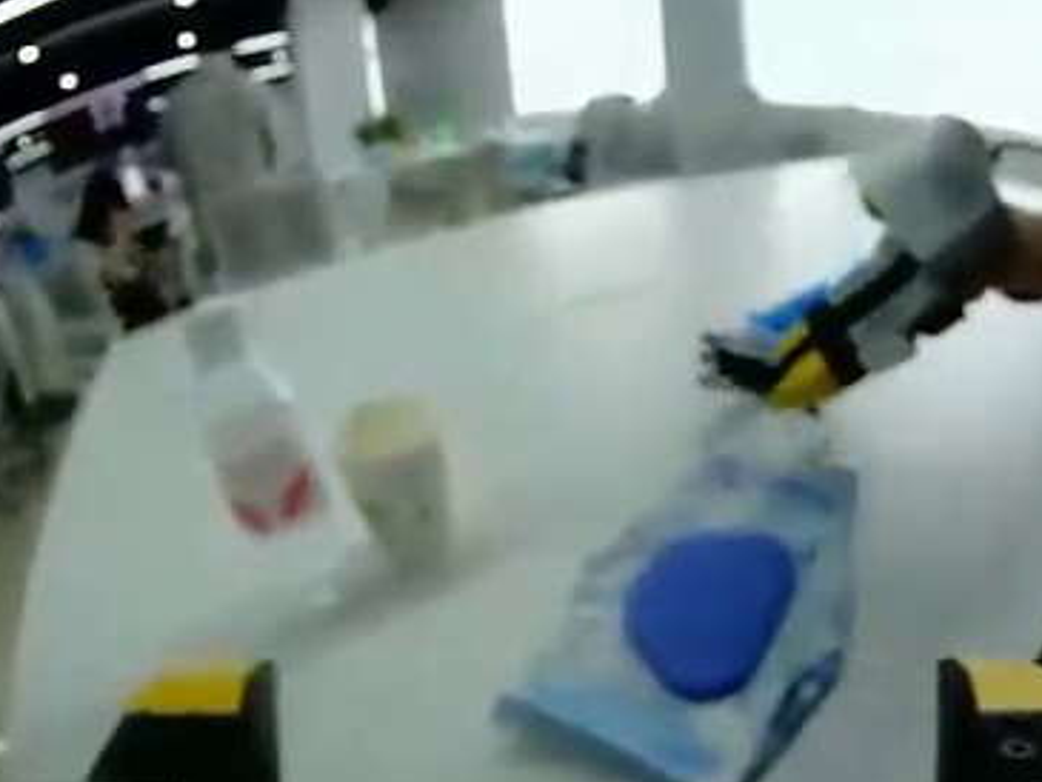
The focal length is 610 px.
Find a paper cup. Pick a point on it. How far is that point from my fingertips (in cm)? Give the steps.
Where the fingertips would meet: pixel (586, 652), depth ≈ 12.4 cm
Paper cup: pixel (392, 458), depth ≈ 29.8 cm
Ahead = object depth − fingertip depth = 29.8 − 12.4 = 17.4 cm
Right of the fingertips ≈ -10.3 cm
Down from the fingertips ≈ -3.0 cm
Straight-line distance = √(ahead² + right² + down²) = √(17.4² + (-10.3)² + (-3.0)²) = 20.4 cm
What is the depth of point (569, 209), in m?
1.217
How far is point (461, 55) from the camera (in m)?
4.573
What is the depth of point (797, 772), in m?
0.208
